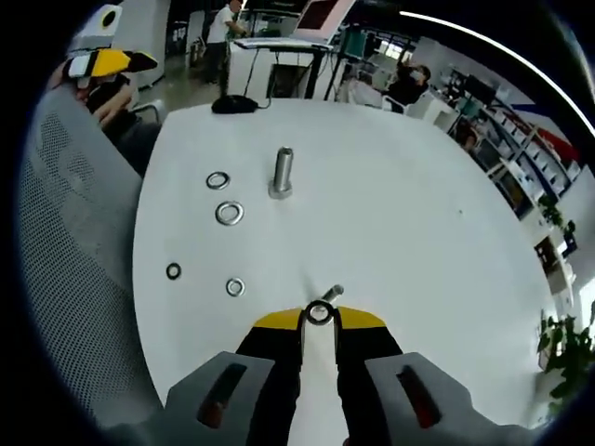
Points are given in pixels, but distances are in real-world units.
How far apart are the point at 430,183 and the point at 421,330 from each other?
1.106 ft

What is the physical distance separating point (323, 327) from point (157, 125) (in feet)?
3.339

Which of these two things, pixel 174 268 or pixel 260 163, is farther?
pixel 260 163

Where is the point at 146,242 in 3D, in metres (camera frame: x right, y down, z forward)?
(-0.201, 0.026, 0.177)

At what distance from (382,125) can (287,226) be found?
1.605ft

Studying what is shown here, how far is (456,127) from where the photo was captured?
2982 millimetres

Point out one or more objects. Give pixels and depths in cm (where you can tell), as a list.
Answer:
- small washer [318, 313]
- dark ring [173, 270]
- threaded stud [281, 173]: 23.4 cm
- short bolt [332, 294]: 14.8 cm
- white table [418, 204]: 32.9 cm
- larger washer [228, 213]: 22.9 cm

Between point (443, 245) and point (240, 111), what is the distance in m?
0.506

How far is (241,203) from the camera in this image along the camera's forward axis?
24.3 cm

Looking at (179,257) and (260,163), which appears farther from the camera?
(260,163)

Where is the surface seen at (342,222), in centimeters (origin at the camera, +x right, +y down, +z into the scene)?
(4.3, 0.1, 26.2)

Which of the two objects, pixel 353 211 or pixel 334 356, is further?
pixel 353 211

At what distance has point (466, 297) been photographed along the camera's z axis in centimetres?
23.0

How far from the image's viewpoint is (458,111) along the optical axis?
2620 mm

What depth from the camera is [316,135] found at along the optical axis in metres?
0.388

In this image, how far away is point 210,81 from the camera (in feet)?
8.706

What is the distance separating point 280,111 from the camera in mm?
428

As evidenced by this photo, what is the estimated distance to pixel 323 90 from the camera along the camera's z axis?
1.829 meters
